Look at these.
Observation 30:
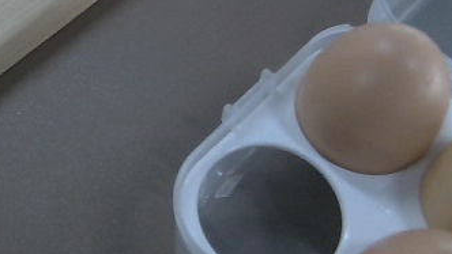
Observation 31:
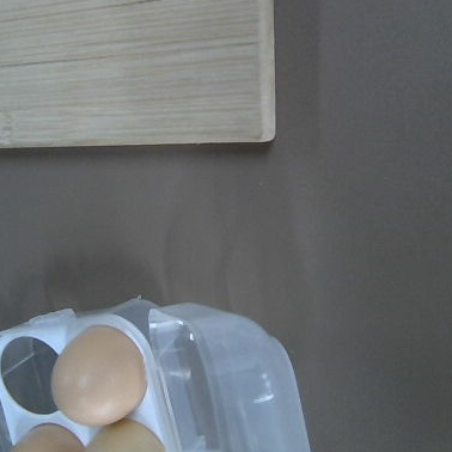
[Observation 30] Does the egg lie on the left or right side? right
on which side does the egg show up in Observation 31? left
